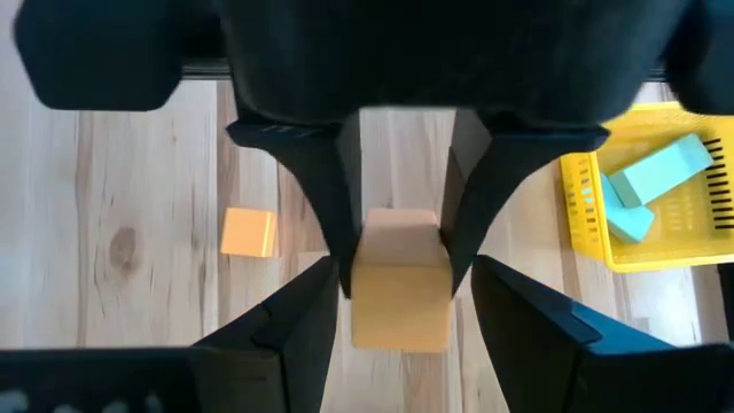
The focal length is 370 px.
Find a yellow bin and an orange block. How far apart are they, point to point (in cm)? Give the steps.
Yellow bin: at (689, 240), depth ≈ 30.8 cm
Orange block: at (248, 234), depth ≈ 24.3 cm
Gap across the image ≈ 34.8 cm
Depth gap = 30.8 - 24.3 = 6.5 cm
Distance = sqrt(gap across the image^2 + depth gap^2) = sqrt(34.8^2 + 6.5^2) = 35.4 cm
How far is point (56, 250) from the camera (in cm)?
25.6
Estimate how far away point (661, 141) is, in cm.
31.1
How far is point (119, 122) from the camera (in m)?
0.270
